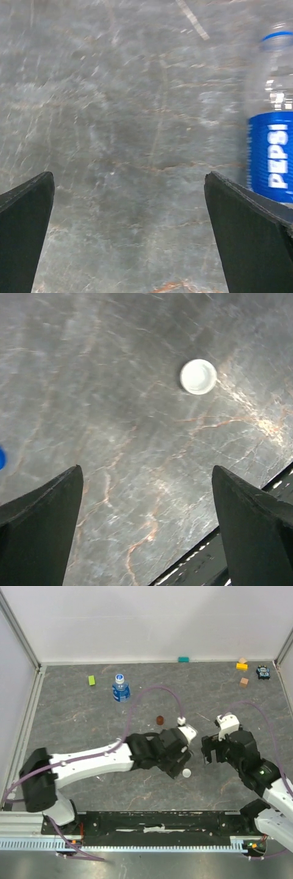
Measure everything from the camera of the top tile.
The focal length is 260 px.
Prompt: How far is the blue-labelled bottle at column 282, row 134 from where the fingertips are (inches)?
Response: The separation between the fingertips and the blue-labelled bottle at column 282, row 134 measures 6 inches.

